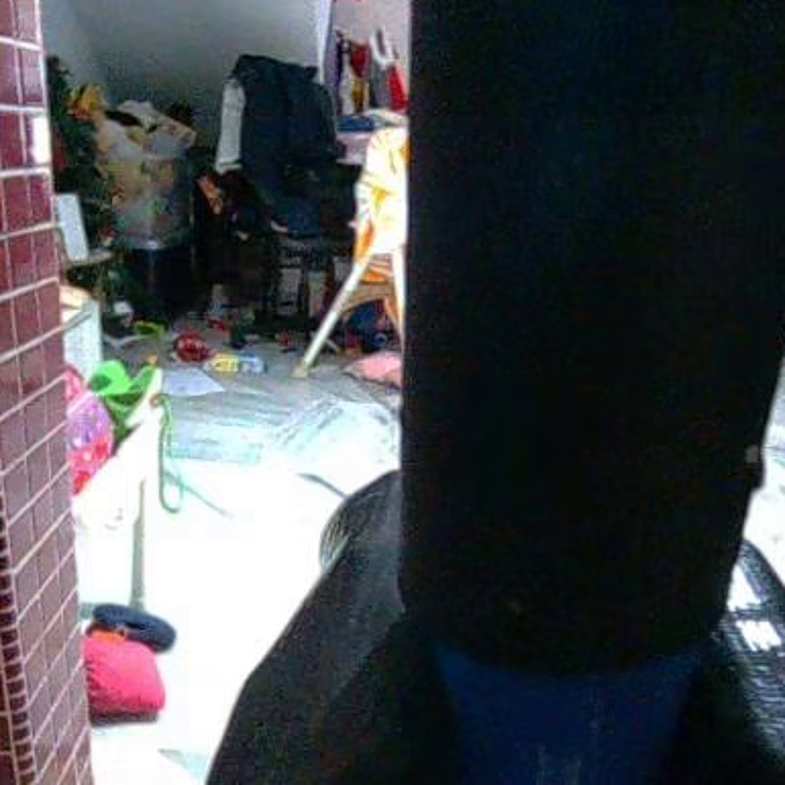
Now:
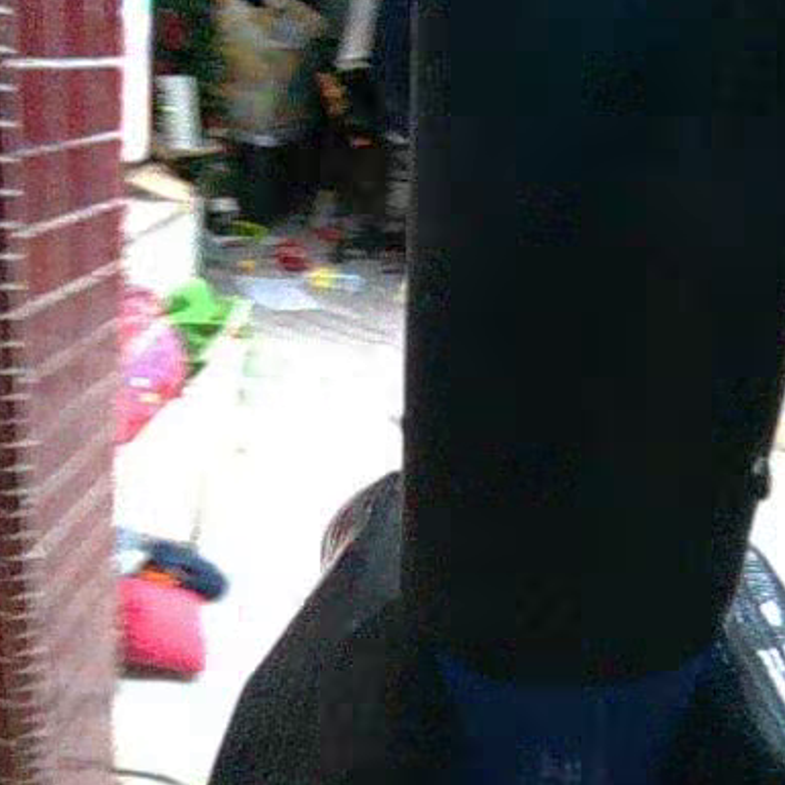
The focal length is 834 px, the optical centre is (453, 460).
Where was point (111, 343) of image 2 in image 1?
[59, 391]
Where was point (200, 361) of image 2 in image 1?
[128, 427]
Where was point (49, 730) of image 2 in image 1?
[38, 741]
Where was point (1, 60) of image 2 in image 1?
out of view
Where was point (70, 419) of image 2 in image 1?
[32, 457]
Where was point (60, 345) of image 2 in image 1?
[20, 394]
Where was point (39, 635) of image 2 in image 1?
[24, 646]
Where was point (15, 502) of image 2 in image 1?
out of view
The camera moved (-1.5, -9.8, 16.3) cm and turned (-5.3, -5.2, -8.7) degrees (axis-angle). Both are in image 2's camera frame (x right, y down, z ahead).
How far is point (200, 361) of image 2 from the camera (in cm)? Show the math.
Match in image 1: (128, 427)
Lens distortion: small
Corrected for the turn = (128, 427) rotated by (5.3, 5.2, 8.7) degrees = (224, 309)
Parallax in y = 309 - 361 = -52 px
Pixels from centre = 309 - 460 = -151 px
Depth = (focal length × move down - pixels from centre × move ahead) / parallax = (834 × (-9.8) - (-151) × 16.3) / (-52) = (-8173.2 - (-2461.3)) / (-52) = -5711.9 / (-52) = 109.8 cm
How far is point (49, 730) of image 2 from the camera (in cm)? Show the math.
Match in image 1: (38, 741)
Lens distortion: small
Corrected for the turn = (38, 741) rotated by (5.3, 5.2, 8.7) degrees = (107, 593)
Parallax in y = 593 - 730 = -137 px
Pixels from centre = 593 - 460 = 133 px
Depth = (focal length × move down - pixels from centre × move ahead) / parallax = (834 × (-9.8) - 133 × 16.3) / (-137) = (-8173.2 - 2167.9) / (-137) = -10341.1 / (-137) = 75.5 cm
